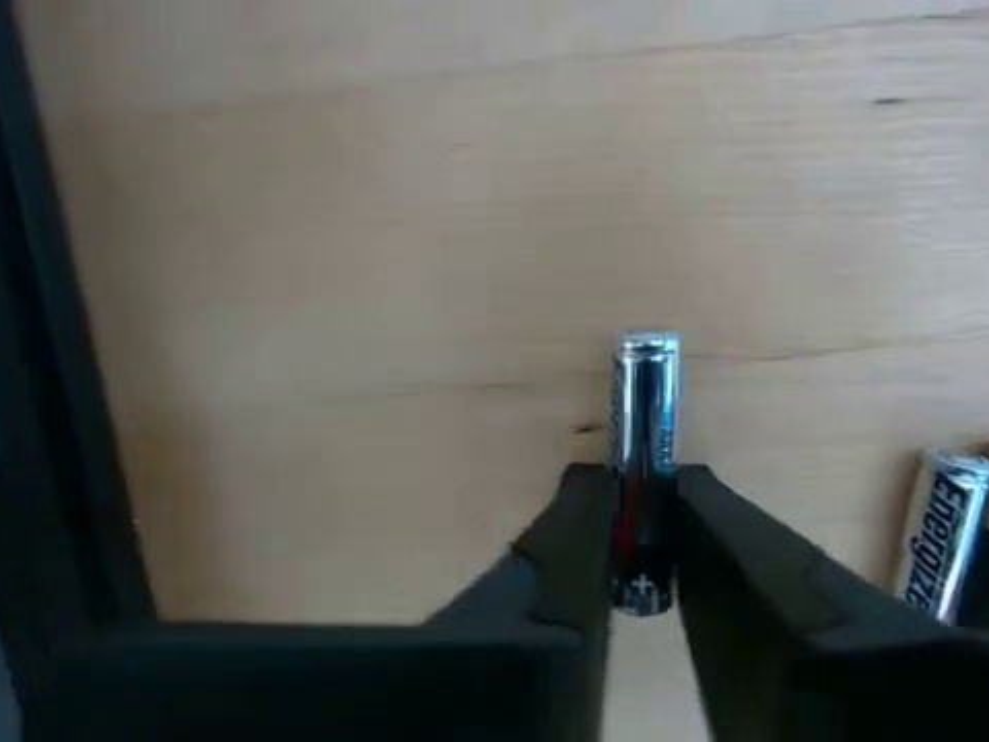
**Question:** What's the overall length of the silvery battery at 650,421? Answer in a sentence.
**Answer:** I'd say 4.1 centimeters.

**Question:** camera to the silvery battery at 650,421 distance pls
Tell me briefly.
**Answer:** Depth: 9.4 centimeters.

